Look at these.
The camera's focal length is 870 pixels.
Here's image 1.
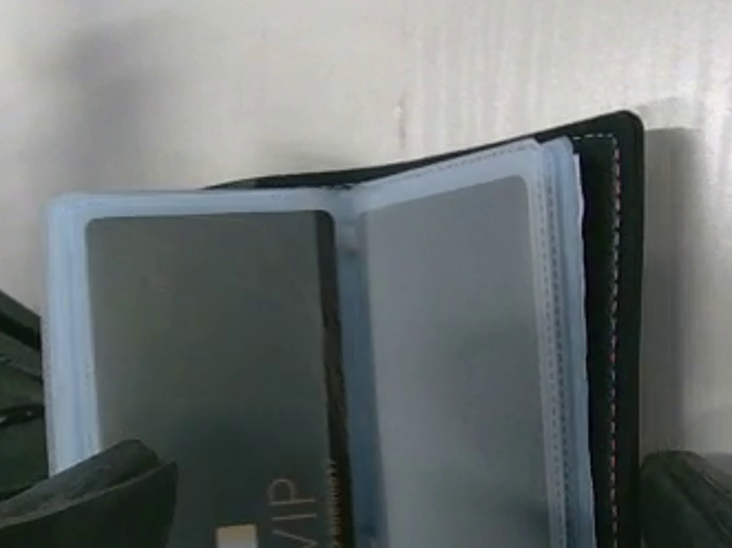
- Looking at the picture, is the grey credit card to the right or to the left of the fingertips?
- left
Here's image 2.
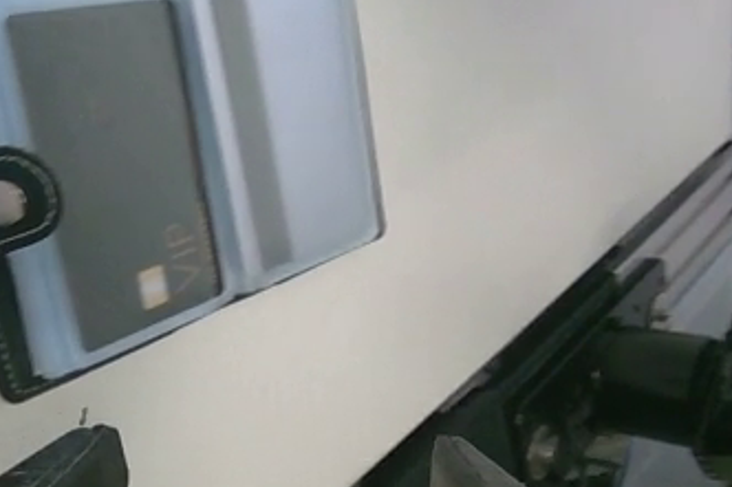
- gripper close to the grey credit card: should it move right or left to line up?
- left
